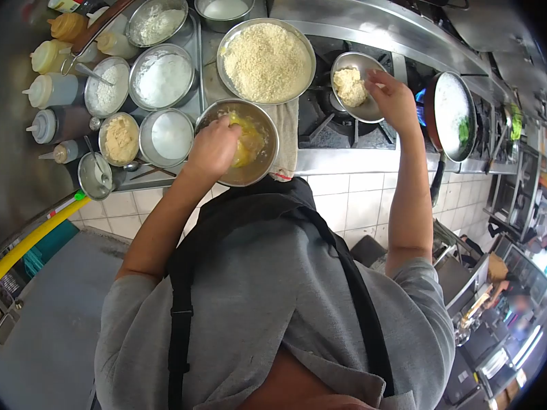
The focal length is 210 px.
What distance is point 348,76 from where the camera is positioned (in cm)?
42.2

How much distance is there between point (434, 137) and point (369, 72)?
0.973ft

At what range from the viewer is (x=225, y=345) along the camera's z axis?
153 millimetres

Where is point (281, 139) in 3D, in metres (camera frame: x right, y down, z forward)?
(0.020, -0.150, 0.471)

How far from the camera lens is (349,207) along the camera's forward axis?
144.1 cm

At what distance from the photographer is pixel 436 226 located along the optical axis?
3.930 ft

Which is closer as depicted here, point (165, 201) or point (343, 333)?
point (343, 333)

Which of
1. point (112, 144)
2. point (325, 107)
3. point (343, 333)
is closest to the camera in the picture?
point (343, 333)

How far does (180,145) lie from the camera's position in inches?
16.32

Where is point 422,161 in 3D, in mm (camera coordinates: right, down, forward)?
(263, -75, 295)

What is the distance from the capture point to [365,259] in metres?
1.526

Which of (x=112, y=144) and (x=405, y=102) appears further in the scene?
(x=112, y=144)

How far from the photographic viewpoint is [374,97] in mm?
322

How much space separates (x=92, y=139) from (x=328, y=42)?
60.6cm

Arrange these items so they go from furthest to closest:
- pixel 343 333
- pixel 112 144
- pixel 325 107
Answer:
1. pixel 325 107
2. pixel 112 144
3. pixel 343 333

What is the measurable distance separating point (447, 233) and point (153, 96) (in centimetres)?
174.0

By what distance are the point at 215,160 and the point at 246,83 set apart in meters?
0.191

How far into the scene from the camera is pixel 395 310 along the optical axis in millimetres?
176

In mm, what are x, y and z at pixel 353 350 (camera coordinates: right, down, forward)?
(69, 121, 136)

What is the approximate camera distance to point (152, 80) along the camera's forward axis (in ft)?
1.107

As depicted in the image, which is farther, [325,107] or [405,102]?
[325,107]

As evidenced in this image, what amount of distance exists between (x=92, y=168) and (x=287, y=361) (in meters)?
0.594

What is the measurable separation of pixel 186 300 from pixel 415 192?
0.372m
